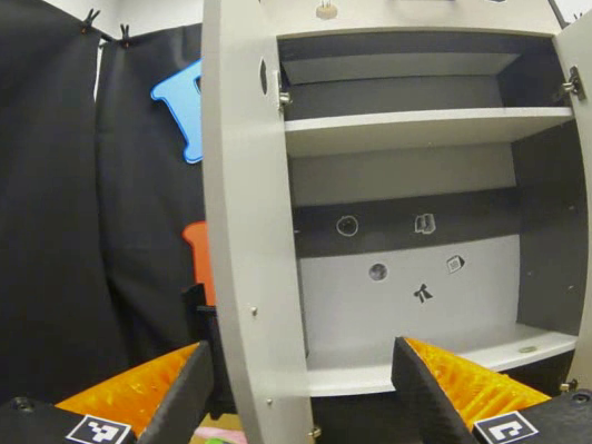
Measure how much further back the surface at (249,98) is relative to the surface at (159,431).
Answer: Close to 19.8 cm.
Camera-to-surface at (502,90) range?
Answer: Roughly 64.6 cm from the viewpoint.
If I'm looking through this camera, how far away is the surface at (216,269)?
Answer: 21.5 cm, roughly.
Identify the one closer to the camera: the surface at (282,316) or the surface at (578,166).
Answer: The surface at (282,316) is closest.
